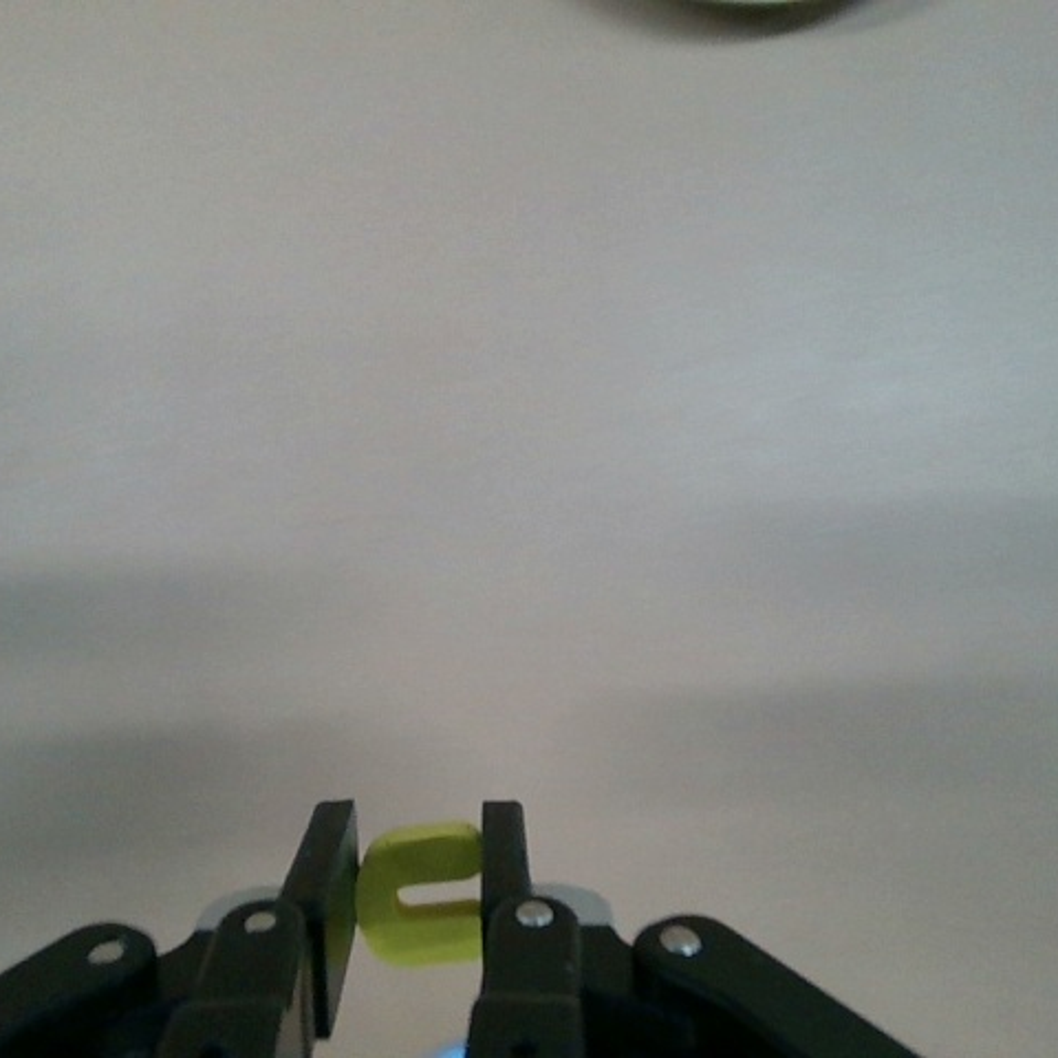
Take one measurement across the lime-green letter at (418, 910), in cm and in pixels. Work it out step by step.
True span ≈ 2.4 cm
Edges: (418, 825), (418, 966)
Span in the image = 966 - 825 = 141 px
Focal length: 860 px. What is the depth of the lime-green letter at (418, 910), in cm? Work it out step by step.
Distance = focal length × true span / span in the image = 860 × 2.4 / 141 = 14.6 cm
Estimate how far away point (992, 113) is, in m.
0.30
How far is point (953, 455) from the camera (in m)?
0.31
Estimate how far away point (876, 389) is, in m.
0.30
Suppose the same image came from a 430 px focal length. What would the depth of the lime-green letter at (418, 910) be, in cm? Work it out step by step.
Distance = focal length × true span / span in the image = 430 × 2.4 / 141 = 7.3 cm
